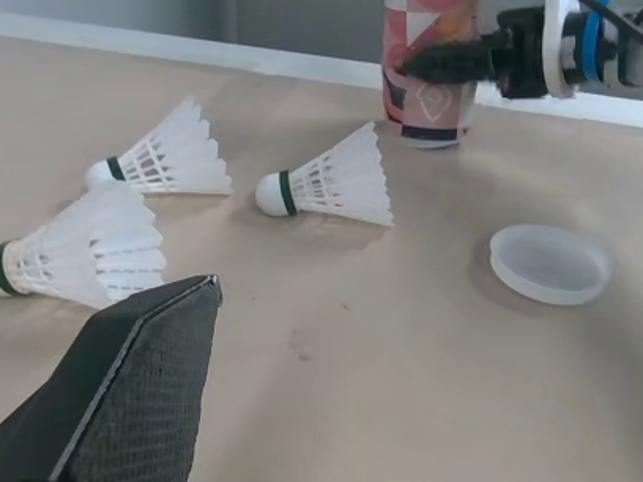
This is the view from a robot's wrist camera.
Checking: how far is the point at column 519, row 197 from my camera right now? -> Somewhere near 45.2 cm.
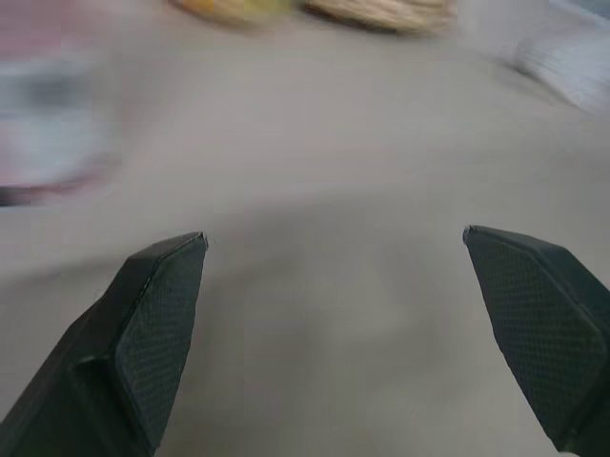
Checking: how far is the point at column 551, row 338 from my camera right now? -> Somewhere near 6.7 cm.
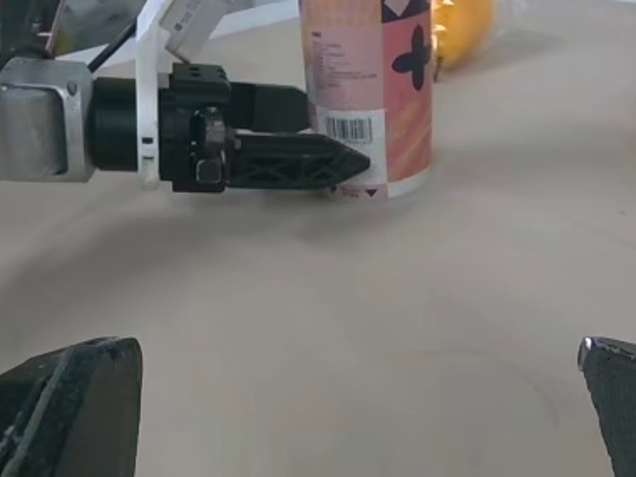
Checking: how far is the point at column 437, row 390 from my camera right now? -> Somewhere near 22.8 cm.
